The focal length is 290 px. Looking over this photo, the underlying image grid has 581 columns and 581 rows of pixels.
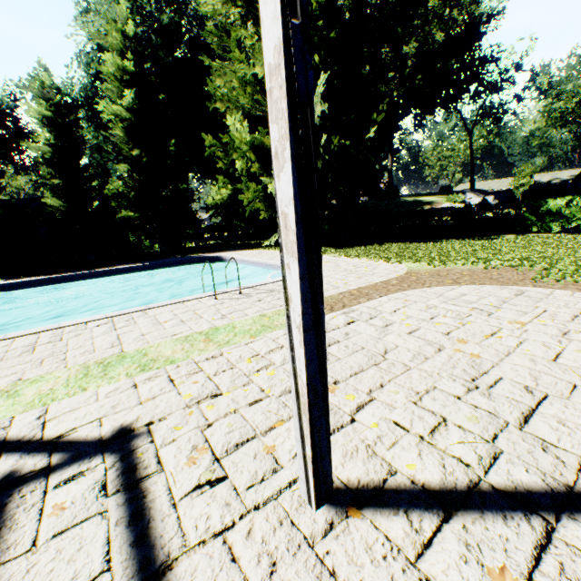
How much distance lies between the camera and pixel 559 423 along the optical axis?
2.41m

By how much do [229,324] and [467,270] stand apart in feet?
23.2

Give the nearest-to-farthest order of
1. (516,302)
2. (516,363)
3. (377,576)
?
(377,576), (516,363), (516,302)

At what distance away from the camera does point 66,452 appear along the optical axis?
2.51m

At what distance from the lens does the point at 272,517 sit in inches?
72.0

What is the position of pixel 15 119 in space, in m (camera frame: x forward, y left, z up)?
(32.66, 30.87, 19.24)

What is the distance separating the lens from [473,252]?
10891 millimetres

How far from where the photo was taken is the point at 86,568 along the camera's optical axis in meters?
1.62

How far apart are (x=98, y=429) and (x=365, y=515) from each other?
2.49 m

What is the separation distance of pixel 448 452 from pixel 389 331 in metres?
2.39

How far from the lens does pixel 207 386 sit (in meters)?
3.37

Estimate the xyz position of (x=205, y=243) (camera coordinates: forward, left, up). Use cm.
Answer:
(2894, 846, 466)

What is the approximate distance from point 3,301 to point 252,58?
1750cm

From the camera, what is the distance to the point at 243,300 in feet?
23.0

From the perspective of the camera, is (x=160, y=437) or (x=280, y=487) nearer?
(x=280, y=487)

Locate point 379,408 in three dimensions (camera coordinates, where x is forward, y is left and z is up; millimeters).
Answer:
(2756, -840, -1124)

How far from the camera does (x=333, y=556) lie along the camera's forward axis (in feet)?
5.23

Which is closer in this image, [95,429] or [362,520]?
[362,520]

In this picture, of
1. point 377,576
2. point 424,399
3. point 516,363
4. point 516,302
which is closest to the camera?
point 377,576

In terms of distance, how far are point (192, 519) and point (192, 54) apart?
129ft

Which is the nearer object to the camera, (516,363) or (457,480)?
(457,480)

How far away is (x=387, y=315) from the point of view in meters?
5.22
